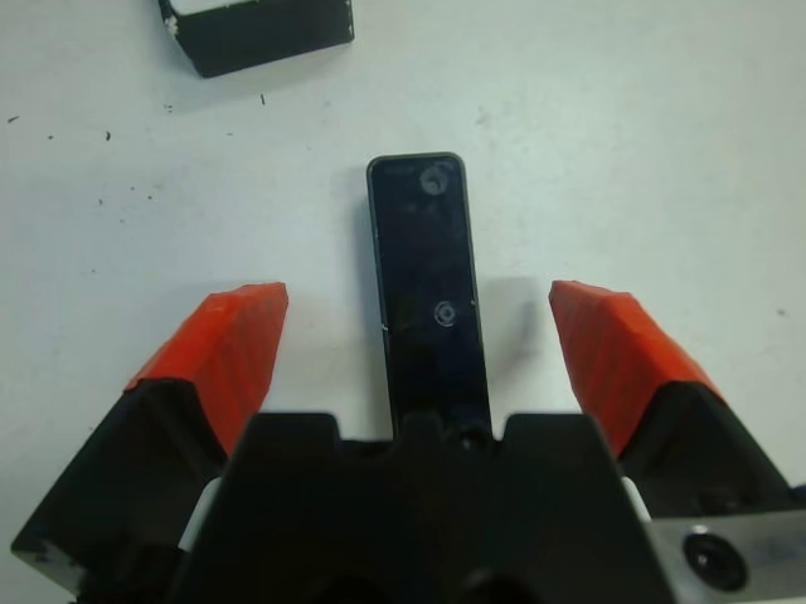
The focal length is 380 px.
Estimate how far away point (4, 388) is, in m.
0.113
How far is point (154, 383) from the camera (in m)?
0.068
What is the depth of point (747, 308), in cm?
13.0
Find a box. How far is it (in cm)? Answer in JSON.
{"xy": [258, 30], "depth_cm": 10.4}
